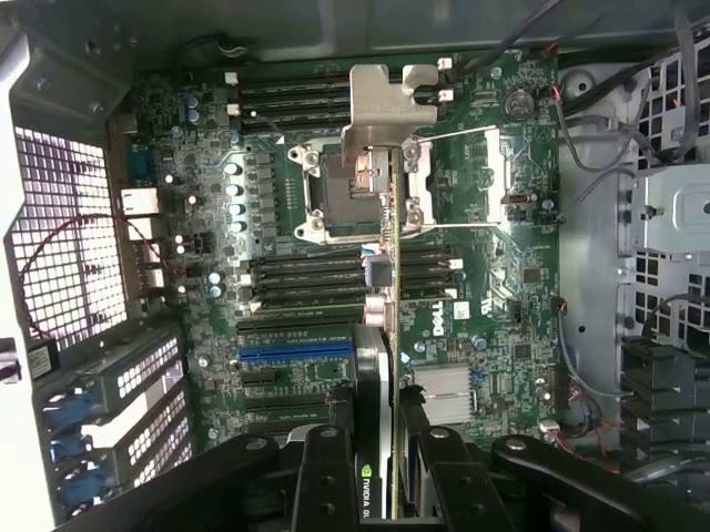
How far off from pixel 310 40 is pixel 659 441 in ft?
1.096

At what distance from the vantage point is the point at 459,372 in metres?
0.329

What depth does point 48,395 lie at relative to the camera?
208 millimetres

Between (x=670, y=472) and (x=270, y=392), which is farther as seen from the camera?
(x=270, y=392)

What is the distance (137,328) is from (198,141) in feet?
0.450

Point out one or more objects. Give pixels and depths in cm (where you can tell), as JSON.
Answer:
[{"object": "processor socket", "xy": [333, 194], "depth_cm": 31.4}, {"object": "gpu", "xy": [376, 367]}]

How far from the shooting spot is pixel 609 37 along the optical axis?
300mm

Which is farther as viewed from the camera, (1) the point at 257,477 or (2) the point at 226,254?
(2) the point at 226,254

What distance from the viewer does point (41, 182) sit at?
0.215 m

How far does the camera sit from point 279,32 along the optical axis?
26.9 centimetres

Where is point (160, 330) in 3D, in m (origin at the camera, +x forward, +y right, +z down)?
(0.302, -0.134, 0.041)

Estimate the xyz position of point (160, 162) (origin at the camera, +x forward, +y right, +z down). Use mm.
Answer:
(312, -139, -78)

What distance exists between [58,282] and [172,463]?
0.147 metres

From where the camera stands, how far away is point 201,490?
0.274 feet

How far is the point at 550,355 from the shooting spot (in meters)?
0.334

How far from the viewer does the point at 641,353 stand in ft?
0.882

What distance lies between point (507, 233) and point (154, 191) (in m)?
0.248

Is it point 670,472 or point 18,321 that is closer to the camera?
point 18,321
